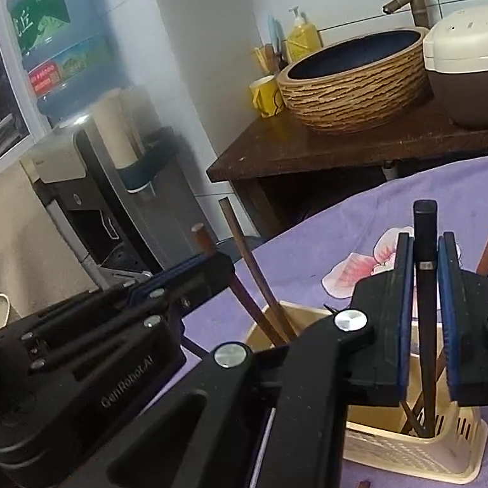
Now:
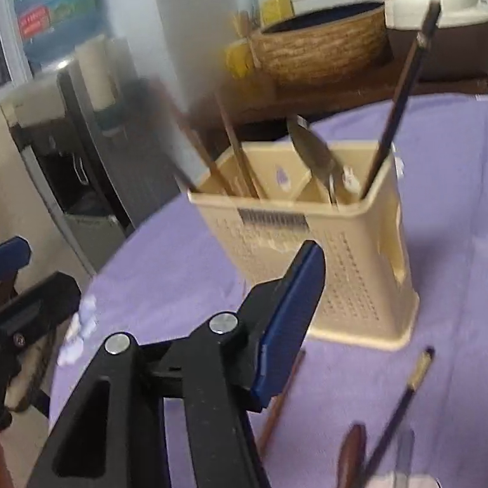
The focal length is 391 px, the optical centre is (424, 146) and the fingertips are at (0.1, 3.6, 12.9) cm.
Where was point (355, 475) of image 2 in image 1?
out of view
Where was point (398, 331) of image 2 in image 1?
[466, 465]
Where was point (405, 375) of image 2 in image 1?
out of view
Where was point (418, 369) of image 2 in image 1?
out of view
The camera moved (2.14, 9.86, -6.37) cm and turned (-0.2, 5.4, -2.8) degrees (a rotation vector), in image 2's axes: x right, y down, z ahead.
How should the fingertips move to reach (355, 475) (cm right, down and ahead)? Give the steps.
Same point in image 1: out of view, so can't triangulate
Estimated depth ≈ 18.6 cm
Right of the camera ≈ -4.5 cm
Down from the camera ≈ 21.8 cm
From the fingertips = (right, down, depth) - fingertips = (-4.5, 21.8, 18.6) - (0.1, 3.6, 12.9) = (-4.6, 18.2, 5.7) cm
Is that point where the fingertips would close? no
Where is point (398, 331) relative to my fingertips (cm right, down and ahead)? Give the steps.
Same point in image 1: (466, 465)
Lens distortion: too large to triangulate
Estimated depth ≈ 28.3 cm
Right of the camera ≈ -2.0 cm
Down from the camera ≈ 14.6 cm
From the fingertips = (right, down, depth) - fingertips = (-2.0, 14.6, 28.3) - (0.1, 3.6, 12.9) = (-2.1, 11.0, 15.4) cm
Is that point where the fingertips would close? no
